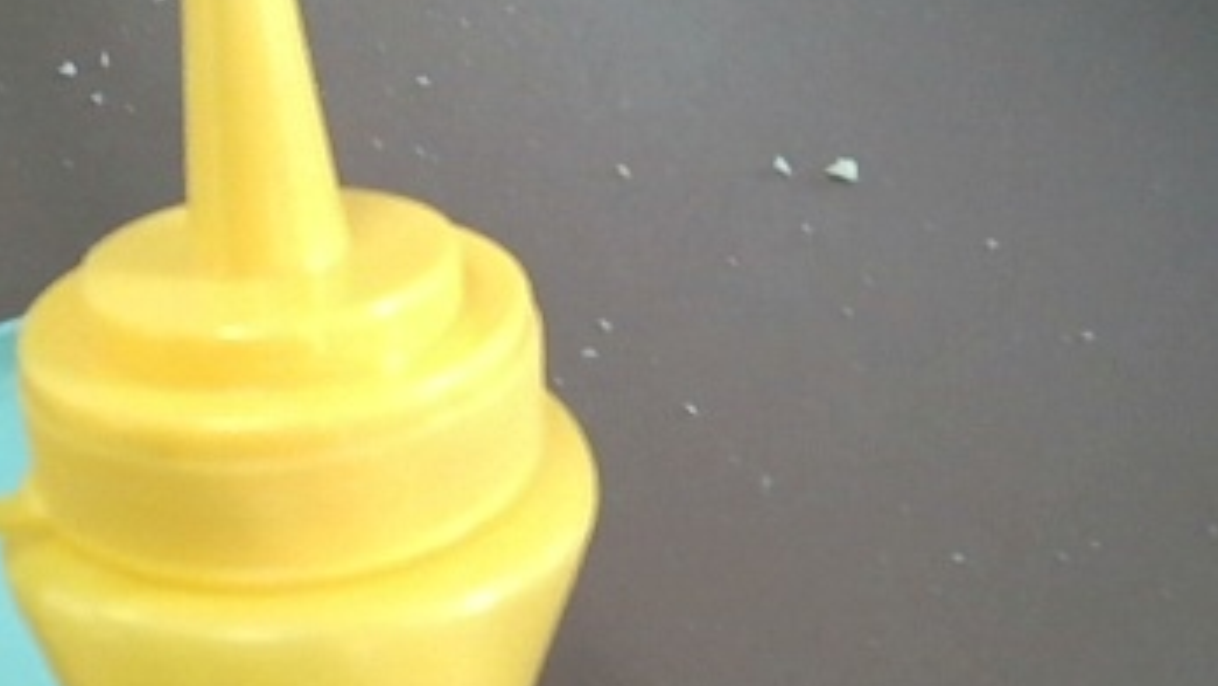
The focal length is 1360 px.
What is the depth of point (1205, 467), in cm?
37.0
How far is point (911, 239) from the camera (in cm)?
38.8
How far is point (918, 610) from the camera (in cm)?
38.3
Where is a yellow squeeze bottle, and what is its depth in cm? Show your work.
Pixel: (299, 540)
Opposite edges: (28, 474), (551, 629)
Apparent span = sqrt((551 - 28)**2 + (629 - 474)**2) = 545 px
Physical span ~ 3.9 cm
Distance from the camera = focal length * physical span / apparent span = 1360 * 3.9 / 545 = 9.7 cm
